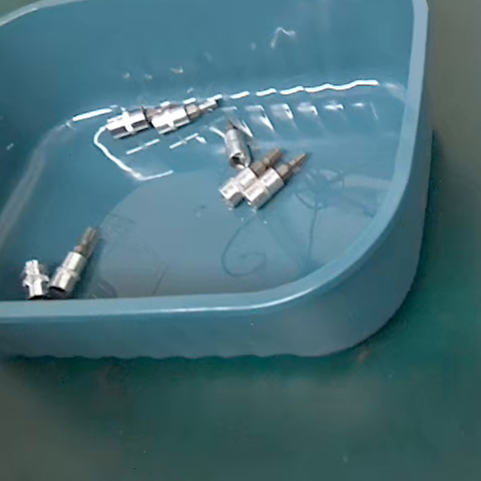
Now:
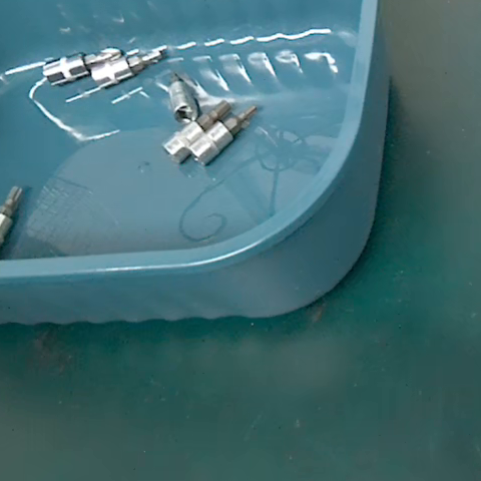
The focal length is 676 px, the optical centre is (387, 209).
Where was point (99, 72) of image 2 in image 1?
[159, 120]
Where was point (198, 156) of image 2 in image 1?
[251, 201]
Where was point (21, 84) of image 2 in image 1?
[86, 130]
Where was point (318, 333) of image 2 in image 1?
[364, 372]
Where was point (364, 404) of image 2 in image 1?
[408, 442]
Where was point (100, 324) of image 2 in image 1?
[158, 359]
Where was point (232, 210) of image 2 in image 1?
[271, 249]
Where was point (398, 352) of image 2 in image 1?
[441, 392]
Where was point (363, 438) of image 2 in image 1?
[407, 475]
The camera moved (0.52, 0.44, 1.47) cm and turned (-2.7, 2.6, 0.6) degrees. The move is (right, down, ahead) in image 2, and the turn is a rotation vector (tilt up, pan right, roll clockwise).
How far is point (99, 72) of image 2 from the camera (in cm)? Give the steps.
Same point in image 1: (159, 120)
Lens distortion: small, but non-square pixels can throw off triangulation
Depth ≈ 34.8 cm
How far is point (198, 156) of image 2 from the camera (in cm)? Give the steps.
Same point in image 1: (251, 201)
Lens distortion: small
With the camera's turn undone = (251, 201) rotated by (2.7, -2.6, -0.6) degrees = (218, 170)
Parallax in x = 218 - 198 = 20 px
Pixels from centre = 218 - 387 = -169 px
Depth = (focal length × move right - pixels from centre × move ahead) / parallax = (676 × 0.52 - (-169) × 1.47) / 20 = (351.52 - (-248.43)) / 20 = 599.95 / 20 = 30.0 cm
